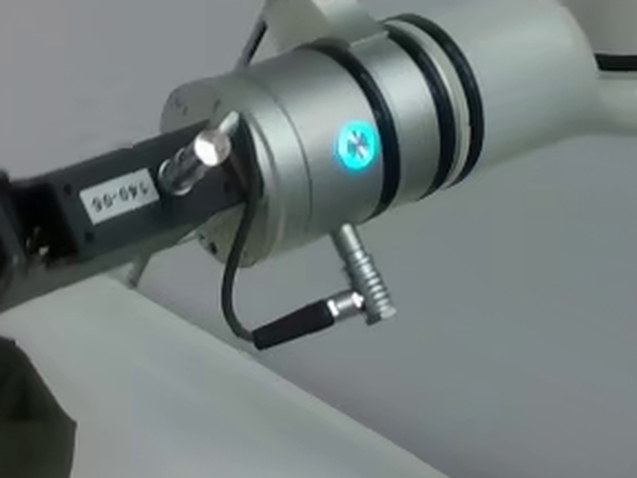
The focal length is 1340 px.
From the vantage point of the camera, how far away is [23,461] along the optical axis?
1.554ft

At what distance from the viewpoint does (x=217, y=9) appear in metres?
0.83

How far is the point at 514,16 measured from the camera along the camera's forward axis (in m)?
0.51

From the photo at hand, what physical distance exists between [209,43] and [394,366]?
230 mm

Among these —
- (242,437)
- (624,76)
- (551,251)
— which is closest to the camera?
(624,76)

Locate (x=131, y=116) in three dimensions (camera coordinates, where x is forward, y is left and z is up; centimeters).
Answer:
(84.5, 11.8, 7.8)

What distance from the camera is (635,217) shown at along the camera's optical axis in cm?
79.6

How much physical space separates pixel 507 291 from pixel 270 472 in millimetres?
223

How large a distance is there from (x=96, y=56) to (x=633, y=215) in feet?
1.12

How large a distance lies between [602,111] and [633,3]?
0.139 ft

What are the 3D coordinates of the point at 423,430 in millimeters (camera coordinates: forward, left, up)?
(825, -64, -117)

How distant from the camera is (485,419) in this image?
820 millimetres

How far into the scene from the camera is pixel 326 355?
83.3cm

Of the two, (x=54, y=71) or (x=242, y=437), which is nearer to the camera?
(x=242, y=437)

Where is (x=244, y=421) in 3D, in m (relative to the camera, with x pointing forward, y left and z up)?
(0.710, 0.039, -0.097)

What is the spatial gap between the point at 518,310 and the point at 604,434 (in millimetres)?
89

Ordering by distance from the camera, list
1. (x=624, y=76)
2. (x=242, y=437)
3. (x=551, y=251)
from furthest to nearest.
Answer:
1. (x=551, y=251)
2. (x=242, y=437)
3. (x=624, y=76)

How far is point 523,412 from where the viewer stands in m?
0.82

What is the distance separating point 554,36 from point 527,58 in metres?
0.01

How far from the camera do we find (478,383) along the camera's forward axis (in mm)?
820

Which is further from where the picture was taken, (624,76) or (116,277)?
(116,277)

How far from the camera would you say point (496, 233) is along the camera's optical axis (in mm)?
812

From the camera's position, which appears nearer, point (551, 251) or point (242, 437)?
point (242, 437)
